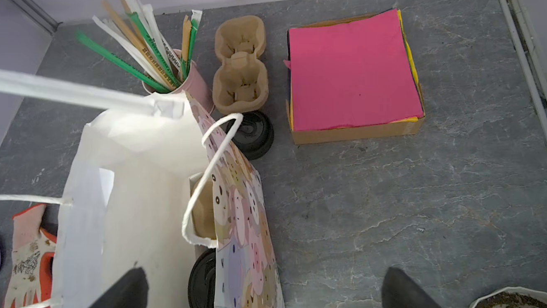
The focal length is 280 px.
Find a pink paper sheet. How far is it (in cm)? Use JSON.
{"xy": [352, 75], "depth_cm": 48.6}
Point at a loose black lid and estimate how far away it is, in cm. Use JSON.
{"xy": [250, 133], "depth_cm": 50.3}
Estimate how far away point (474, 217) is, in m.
0.405
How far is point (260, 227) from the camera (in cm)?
34.9
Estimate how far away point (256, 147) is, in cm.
49.0
